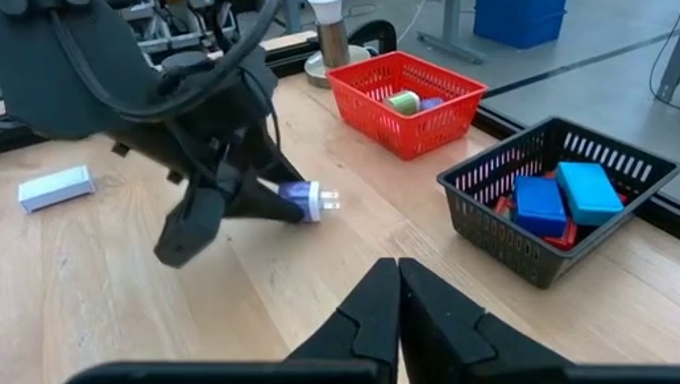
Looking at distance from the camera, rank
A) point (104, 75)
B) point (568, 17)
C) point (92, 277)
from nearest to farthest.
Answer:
point (104, 75), point (92, 277), point (568, 17)

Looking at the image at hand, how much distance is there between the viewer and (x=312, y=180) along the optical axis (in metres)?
0.427

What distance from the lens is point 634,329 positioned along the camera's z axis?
266 mm

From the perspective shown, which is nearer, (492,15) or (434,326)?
(434,326)

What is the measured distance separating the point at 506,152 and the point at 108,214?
1.199 ft

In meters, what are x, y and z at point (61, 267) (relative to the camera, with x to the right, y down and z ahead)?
(-0.227, 0.061, 0.351)

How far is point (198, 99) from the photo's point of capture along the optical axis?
247 mm

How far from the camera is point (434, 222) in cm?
36.4

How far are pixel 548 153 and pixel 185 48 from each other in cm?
195.9

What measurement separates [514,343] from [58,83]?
22.2 centimetres

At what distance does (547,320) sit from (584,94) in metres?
2.533

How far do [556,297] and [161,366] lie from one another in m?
0.310

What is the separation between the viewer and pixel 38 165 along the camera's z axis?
1.598 ft

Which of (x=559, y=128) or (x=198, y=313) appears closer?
(x=198, y=313)

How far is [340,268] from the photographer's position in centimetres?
32.9

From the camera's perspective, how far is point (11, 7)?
18.7 centimetres

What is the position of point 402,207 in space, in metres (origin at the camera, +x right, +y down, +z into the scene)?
(0.057, 0.014, 0.383)

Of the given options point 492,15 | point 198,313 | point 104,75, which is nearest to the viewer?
point 104,75

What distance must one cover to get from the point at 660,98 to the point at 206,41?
239.7 cm

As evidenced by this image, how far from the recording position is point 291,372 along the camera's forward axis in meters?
0.035

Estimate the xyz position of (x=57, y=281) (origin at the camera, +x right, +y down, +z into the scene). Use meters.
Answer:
(-0.222, 0.070, 0.338)

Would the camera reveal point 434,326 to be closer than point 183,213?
Yes

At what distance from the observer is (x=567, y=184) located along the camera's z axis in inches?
13.23
